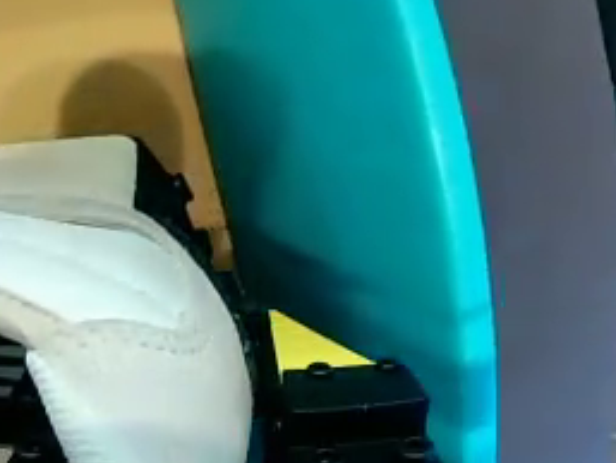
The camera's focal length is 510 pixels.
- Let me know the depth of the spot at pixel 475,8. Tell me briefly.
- In this image, the depth of the spot at pixel 475,8 is roughly 261 millimetres.
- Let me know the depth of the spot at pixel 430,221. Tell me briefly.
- In this image, the depth of the spot at pixel 430,221 is roughly 94 millimetres.
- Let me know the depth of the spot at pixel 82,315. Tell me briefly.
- In this image, the depth of the spot at pixel 82,315 is roughly 71 millimetres.
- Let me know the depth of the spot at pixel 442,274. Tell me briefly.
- In this image, the depth of the spot at pixel 442,274 is roughly 95 millimetres.
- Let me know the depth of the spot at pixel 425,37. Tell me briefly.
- In this image, the depth of the spot at pixel 425,37 is roughly 81 millimetres.
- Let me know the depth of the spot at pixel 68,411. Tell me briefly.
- In this image, the depth of the spot at pixel 68,411 is roughly 64 millimetres.
